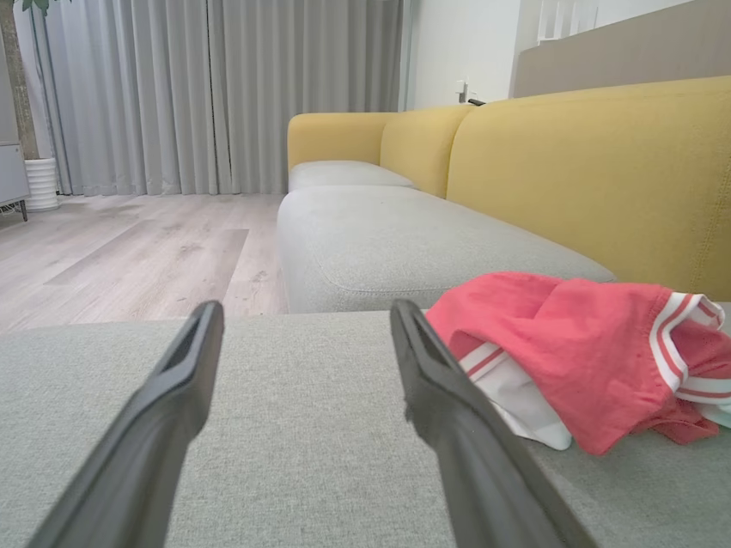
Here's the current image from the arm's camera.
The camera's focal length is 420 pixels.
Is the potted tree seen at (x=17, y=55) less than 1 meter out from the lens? No
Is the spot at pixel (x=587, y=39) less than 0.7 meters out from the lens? No
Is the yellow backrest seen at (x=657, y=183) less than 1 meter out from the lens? Yes
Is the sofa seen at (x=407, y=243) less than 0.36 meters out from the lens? No
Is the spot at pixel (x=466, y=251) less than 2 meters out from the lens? Yes
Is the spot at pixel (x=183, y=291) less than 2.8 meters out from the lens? Yes
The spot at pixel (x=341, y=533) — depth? About 0.21 meters
